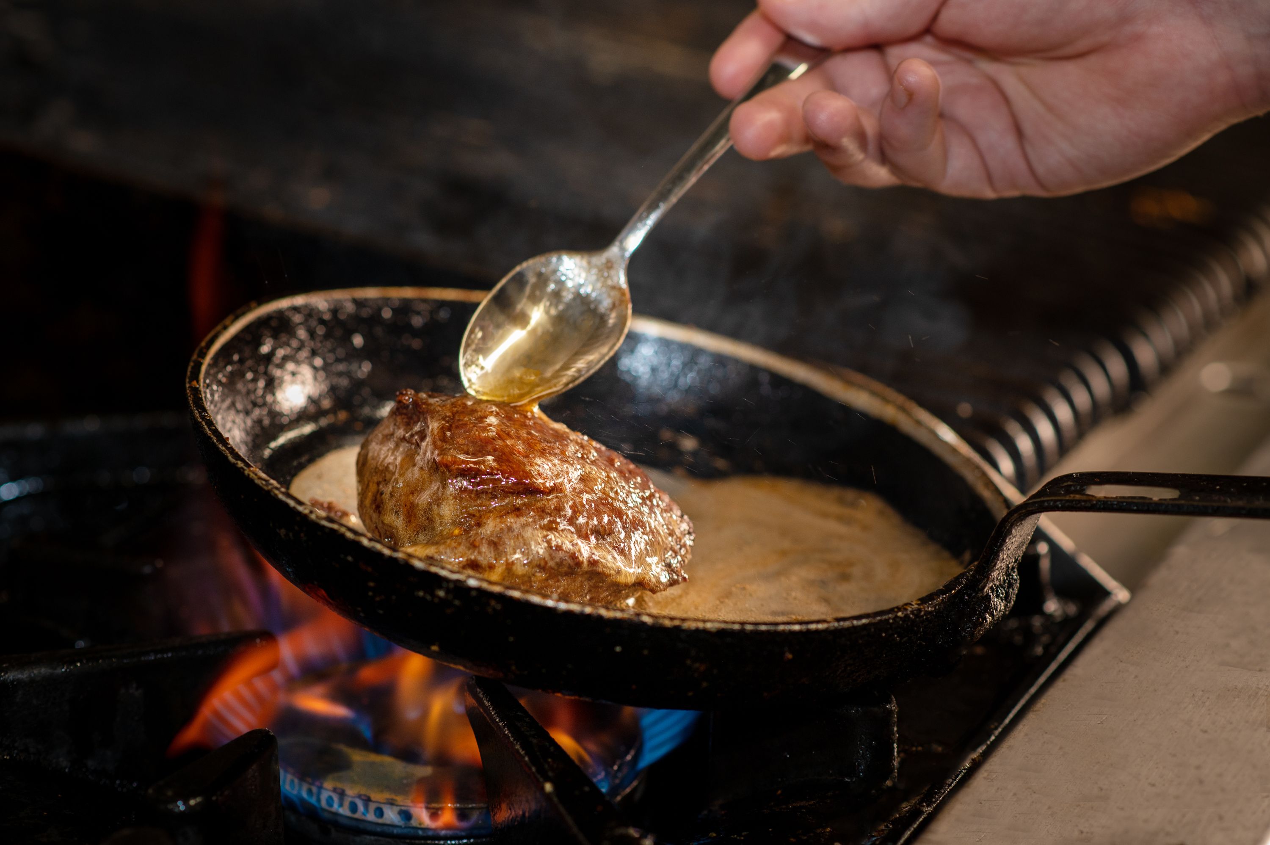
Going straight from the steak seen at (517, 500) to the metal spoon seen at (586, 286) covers 103 millimetres.
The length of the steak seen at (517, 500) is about 88 millimetres.
